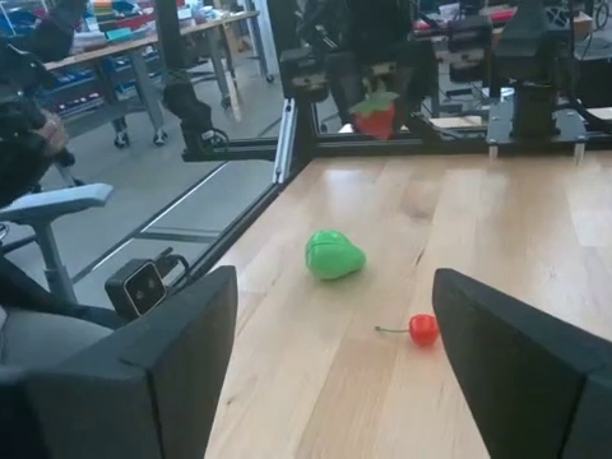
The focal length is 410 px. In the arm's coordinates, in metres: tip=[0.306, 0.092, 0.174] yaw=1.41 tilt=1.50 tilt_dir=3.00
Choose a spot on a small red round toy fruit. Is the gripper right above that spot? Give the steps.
Small red round toy fruit: pixel (423, 329)
Going straight down, the gripper lands: below the picture
Gap right in the picture: about 0.060 m
Gap up in the picture: about 0.165 m
Picture right, in the arm's axes = (cos(yaw), sin(yaw)) = (cos(1.41), sin(1.41)) = (0.160, 0.987)
Picture up, in the arm's axes = (-sin(yaw), cos(yaw)) = (-0.987, 0.160)
Move = gap right * picture right + gap up * picture up = 0.060 * (0.160, 0.987) + 0.165 * (-0.987, 0.160) = (-0.153, 0.086) m
Goal = tip + move = (0.306, 0.092) + (-0.153, 0.086) = (0.153, 0.178) m
Length of the move = sqrt((-0.153)^2 + 0.086^2) = 0.176 m
Lined up (within 0.02 m)? 0.176 >= 0.02, so no
